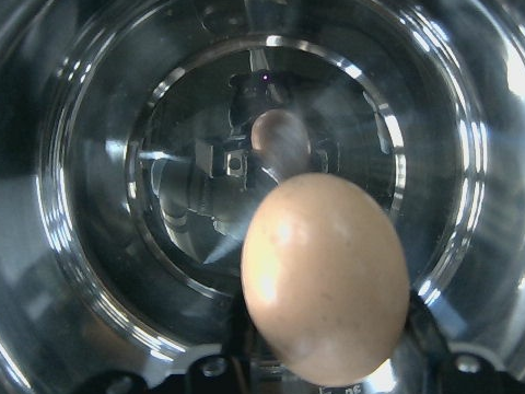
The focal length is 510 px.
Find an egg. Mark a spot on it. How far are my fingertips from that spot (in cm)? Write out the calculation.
Where the fingertips would meet: at (325, 321), depth ≈ 16.0 cm
Egg: at (325, 282), depth ≈ 12.7 cm
Ahead = object depth − fingertip depth = 12.7 − 16.0 = -3.3 cm
Right of the fingertips ≈ -0.3 cm
Down from the fingertips ≈ -2.2 cm
Straight-line distance = √(ahead² + right² + down²) = √((-3.3)² + (-0.3)² + (-2.2)²) = 4.0 cm
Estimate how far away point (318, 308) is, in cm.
12.6
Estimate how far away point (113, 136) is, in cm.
23.0
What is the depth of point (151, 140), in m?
0.240
